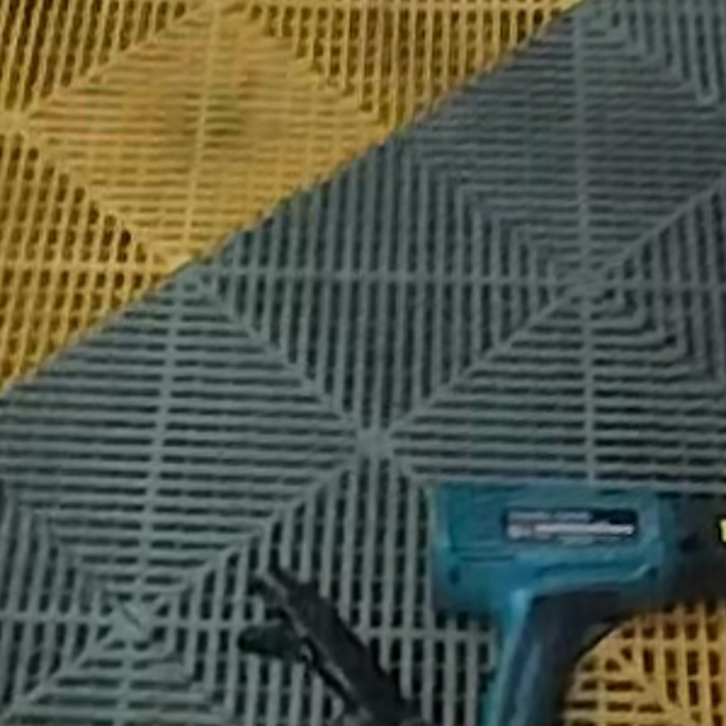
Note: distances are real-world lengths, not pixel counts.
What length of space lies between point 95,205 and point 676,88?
1.443 ft

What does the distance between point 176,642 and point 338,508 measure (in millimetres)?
134

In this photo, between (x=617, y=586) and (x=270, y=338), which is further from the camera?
(x=270, y=338)

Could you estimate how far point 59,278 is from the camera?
46.32 inches

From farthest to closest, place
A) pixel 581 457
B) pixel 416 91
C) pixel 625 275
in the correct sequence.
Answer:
pixel 416 91 → pixel 625 275 → pixel 581 457

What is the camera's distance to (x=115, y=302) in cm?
116.1

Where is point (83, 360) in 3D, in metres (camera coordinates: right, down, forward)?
(-0.187, -0.001, 1.125)

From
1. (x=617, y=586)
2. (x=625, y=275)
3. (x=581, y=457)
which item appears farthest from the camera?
(x=625, y=275)

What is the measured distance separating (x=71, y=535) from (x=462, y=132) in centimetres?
42.6

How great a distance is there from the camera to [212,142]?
125.7cm

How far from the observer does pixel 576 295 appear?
1147 millimetres

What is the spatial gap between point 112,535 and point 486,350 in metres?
0.28

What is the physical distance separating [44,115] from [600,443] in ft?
1.65

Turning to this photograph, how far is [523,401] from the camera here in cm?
109.2

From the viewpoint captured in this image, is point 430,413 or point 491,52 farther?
point 491,52

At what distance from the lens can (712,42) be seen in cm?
129.2

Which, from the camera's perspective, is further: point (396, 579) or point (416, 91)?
point (416, 91)

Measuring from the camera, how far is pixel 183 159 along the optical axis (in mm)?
1246

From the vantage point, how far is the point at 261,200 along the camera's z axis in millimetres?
1234

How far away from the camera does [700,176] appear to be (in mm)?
1217

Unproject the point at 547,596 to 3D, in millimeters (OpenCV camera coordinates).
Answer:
(106, 133, 945)

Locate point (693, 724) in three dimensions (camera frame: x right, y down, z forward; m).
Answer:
(0.195, 0.213, 0.967)

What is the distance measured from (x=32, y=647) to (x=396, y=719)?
39.0 centimetres
